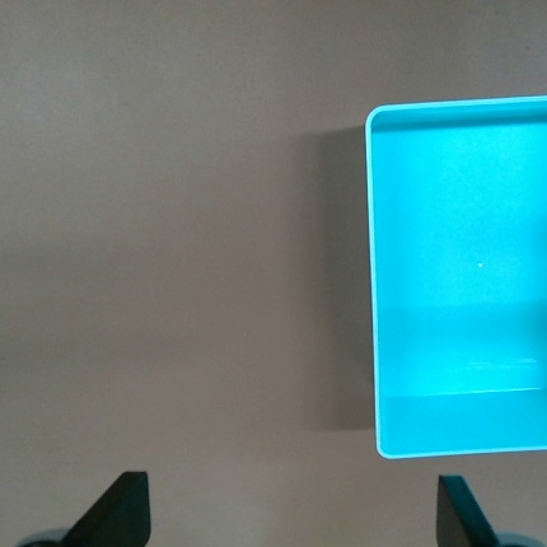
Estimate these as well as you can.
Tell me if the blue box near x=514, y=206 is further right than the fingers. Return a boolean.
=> True
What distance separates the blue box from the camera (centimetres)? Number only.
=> 49.0
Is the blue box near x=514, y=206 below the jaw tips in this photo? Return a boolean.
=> False
